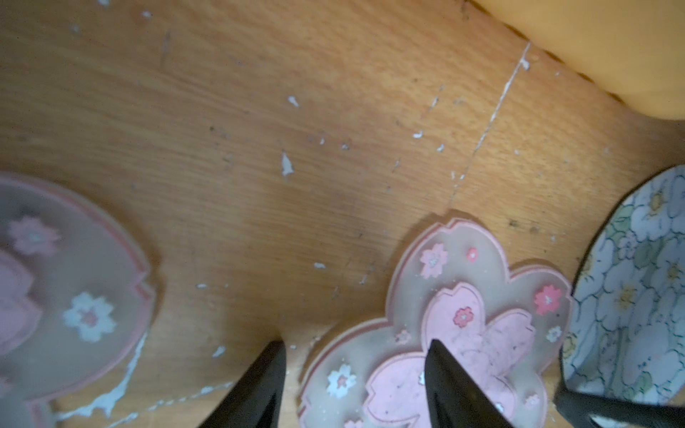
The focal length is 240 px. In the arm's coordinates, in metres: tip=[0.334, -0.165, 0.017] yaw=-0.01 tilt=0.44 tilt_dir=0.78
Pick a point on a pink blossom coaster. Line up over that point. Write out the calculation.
Pink blossom coaster: pixel (496, 314)
Spot straight below the gripper: (339, 335)
Error right in the image: about 0.085 m
Error up in the image: about -0.004 m
Image right, in the arm's axes = (cos(yaw), sin(yaw)) = (cos(-0.01), sin(-0.01)) = (1.000, -0.010)
Image up, in the arm's axes = (-sin(yaw), cos(yaw)) = (0.010, 1.000)
Move = error right * image right + error up * image up = 0.085 * (1.000, -0.010) + (-0.004) * (0.010, 1.000) = (0.085, -0.005) m
Goal = tip + move = (0.334, -0.165) + (0.085, -0.005) = (0.419, -0.170) m
Length of the move = sqrt(0.085^2 + (-0.005)^2) = 0.085 m
Lined up before moving (within 0.02 m)? 0.085 >= 0.02, so no
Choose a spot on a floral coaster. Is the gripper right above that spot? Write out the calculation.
Floral coaster: pixel (624, 344)
Spot straight below the gripper: (339, 335)
Error right in the image: about 0.202 m
Error up in the image: about -0.045 m
Image right, in the arm's axes = (cos(yaw), sin(yaw)) = (cos(-0.01), sin(-0.01)) = (1.000, -0.010)
Image up, in the arm's axes = (-sin(yaw), cos(yaw)) = (0.010, 1.000)
Move = error right * image right + error up * image up = 0.202 * (1.000, -0.010) + (-0.045) * (0.010, 1.000) = (0.202, -0.047) m
Goal = tip + move = (0.334, -0.165) + (0.202, -0.047) = (0.536, -0.212) m
Length of the move = sqrt(0.202^2 + (-0.047)^2) = 0.207 m
Lined up (within 0.02 m)? 0.207 >= 0.02, so no
